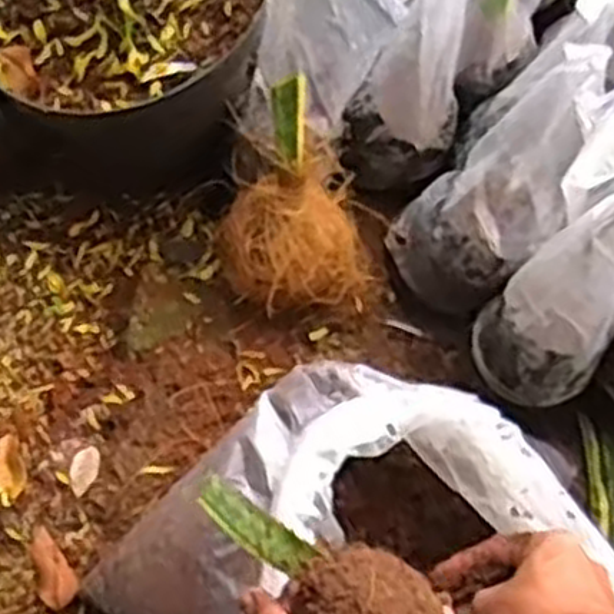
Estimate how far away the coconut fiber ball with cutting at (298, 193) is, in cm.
75.6
